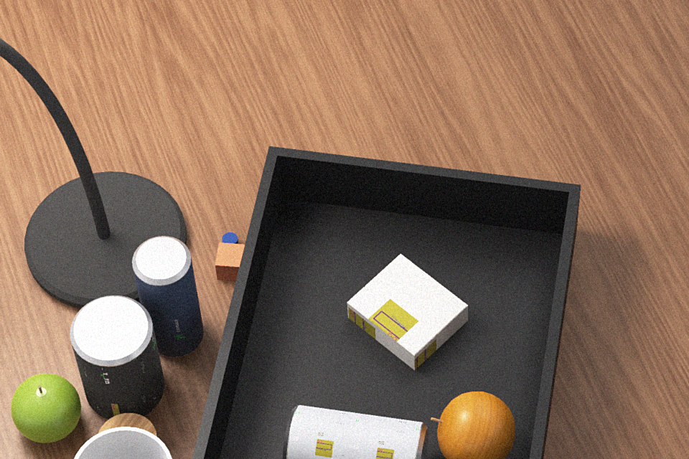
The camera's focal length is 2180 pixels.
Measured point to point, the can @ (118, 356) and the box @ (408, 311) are 0.28 metres apart.
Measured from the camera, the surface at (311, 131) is 2.19 metres away.
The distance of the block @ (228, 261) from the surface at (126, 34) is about 0.33 metres.
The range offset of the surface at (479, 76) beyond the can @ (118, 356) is 0.30 metres.
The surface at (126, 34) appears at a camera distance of 2.27 metres.
